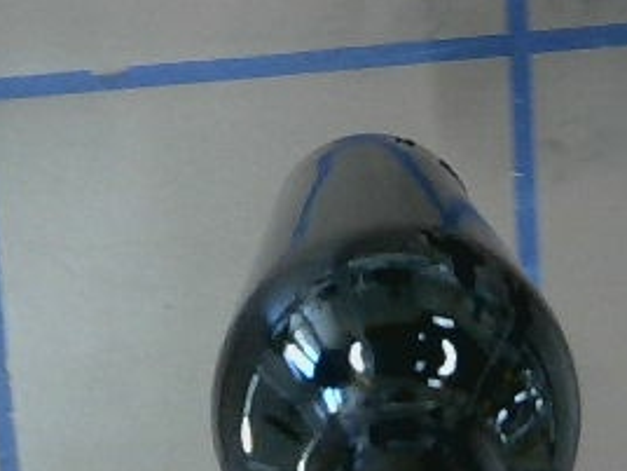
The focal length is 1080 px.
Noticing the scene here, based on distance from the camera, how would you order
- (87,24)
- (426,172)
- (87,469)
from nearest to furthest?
(426,172) → (87,24) → (87,469)

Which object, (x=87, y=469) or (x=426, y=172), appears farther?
(x=87, y=469)

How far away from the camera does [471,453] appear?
0.176 m

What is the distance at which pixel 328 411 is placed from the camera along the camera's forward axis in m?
0.191

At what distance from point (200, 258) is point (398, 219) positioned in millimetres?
275

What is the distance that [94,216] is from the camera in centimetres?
49.3

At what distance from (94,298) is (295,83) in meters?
0.135

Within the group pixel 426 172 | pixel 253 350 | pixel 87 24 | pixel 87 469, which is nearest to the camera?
pixel 253 350

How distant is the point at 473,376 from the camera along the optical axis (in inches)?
7.57

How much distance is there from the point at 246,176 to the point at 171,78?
0.055 metres

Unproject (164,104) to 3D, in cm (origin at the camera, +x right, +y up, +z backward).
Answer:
(-6.6, 5.9, -48.2)

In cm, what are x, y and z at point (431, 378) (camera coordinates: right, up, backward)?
(2.0, -2.4, -18.9)

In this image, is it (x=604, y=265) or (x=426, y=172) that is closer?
(x=426, y=172)

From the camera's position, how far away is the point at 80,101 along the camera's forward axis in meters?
0.482

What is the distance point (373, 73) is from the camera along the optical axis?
0.477 metres

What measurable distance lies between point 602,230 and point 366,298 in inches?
12.33

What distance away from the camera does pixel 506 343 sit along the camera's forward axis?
0.200 meters

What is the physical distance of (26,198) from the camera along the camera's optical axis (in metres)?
0.492

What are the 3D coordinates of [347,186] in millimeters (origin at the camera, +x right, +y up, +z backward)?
(9, 13, -277)

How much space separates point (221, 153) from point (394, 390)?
1.014ft

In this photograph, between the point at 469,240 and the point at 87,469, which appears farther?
the point at 87,469

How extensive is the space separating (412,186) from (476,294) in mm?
73

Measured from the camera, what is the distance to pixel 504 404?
0.637 feet
